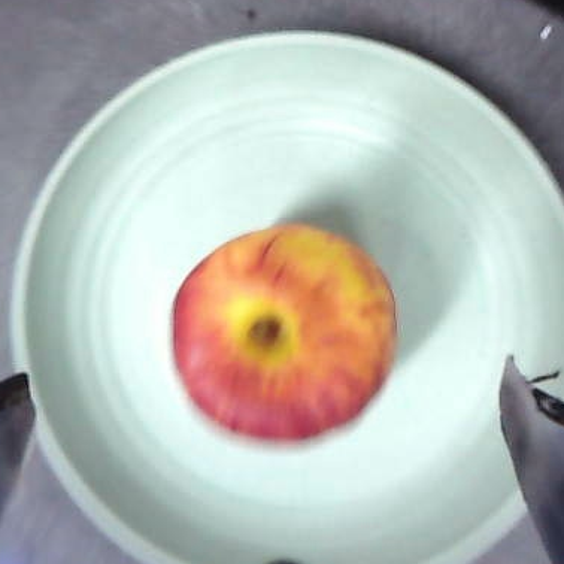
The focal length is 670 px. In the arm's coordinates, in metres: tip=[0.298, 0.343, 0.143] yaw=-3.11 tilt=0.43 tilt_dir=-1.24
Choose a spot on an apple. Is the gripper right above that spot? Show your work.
Apple: at (284, 317)
Where the gripper would land: (298, 365)
Offset right in the image ≈ -0.004 m
Offset up in the image ≈ 0.013 m
Image right, in the arm's axes = (cos(yaw), sin(yaw)) = (cos(-3.11), sin(-3.11)) = (-1.000, -0.032)
Image up, in the arm's axes = (-sin(yaw), cos(yaw)) = (0.032, -1.000)
Move = offset right · image right + offset up · image up = -0.004 · (-1.000, -0.032) + 0.013 · (0.032, -1.000) = (0.004, -0.013) m
Goal = tip + move = (0.298, 0.343) + (0.004, -0.013) = (0.302, 0.330) m
Length of the move = √(0.004² + (-0.013)²) = 0.014 m
Lined up (within 0.02 m)? 0.014 < 0.02, so yes
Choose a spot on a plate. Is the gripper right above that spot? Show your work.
Plate: at (343, 135)
Where the gripper would land: (298, 365)
Offset right in the image ≈ 0.010 m
Offset up in the image ≈ 0.078 m
Image right, in the arm's axes = (cos(yaw), sin(yaw)) = (cos(-3.11), sin(-3.11)) = (-1.000, -0.032)
Image up, in the arm's axes = (-sin(yaw), cos(yaw)) = (0.032, -1.000)
Move = offset right · image right + offset up · image up = 0.010 · (-1.000, -0.032) + 0.078 · (0.032, -1.000) = (-0.008, -0.078) m
Goal = tip + move = (0.298, 0.343) + (-0.008, -0.078) = (0.290, 0.265) m
Length of the move = √((-0.008)² + (-0.078)²) = 0.078 m
Lined up (within 0.02 m)? 0.078 ≥ 0.02, so no
